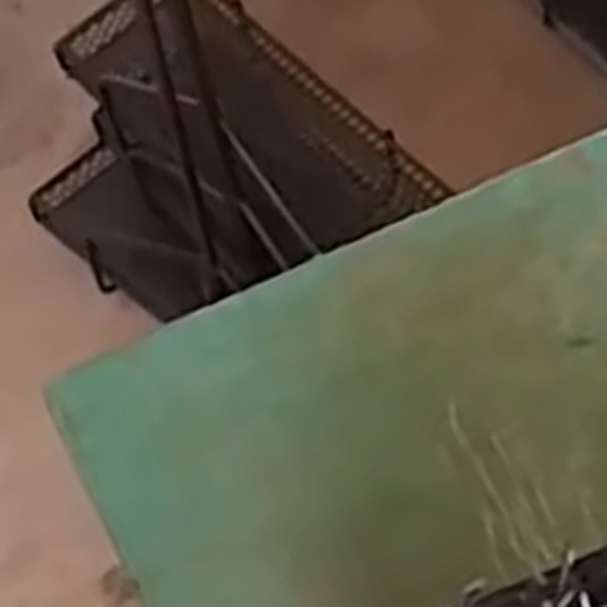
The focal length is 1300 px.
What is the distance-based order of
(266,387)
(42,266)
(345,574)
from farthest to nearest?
(42,266), (266,387), (345,574)

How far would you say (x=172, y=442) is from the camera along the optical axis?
20.70 inches

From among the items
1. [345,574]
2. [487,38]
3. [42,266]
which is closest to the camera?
[345,574]

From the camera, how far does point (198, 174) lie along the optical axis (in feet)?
3.330

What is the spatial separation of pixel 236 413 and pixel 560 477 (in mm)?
134

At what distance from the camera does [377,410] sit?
0.534 meters

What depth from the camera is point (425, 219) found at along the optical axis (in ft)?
1.941

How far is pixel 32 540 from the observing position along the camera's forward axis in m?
1.193

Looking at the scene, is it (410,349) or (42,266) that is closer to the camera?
(410,349)

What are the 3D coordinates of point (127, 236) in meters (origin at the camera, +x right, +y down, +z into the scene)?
(-0.172, -0.065, 1.271)

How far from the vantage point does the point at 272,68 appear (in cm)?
115.8

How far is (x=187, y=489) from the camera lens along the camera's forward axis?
51.3 centimetres

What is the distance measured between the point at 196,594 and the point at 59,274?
87.9cm

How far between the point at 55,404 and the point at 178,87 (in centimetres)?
45.6

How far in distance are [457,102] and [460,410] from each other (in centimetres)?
106.9

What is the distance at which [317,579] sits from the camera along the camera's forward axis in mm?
492

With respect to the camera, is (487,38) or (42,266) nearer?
(42,266)

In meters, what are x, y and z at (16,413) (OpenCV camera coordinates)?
(-0.282, 0.108, 1.273)

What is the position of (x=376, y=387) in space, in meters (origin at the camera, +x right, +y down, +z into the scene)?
(0.030, 0.035, 0.541)

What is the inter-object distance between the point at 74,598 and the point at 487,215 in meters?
0.705

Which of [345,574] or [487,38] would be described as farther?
[487,38]

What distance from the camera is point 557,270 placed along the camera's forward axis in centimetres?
57.2

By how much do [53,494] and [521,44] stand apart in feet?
2.515
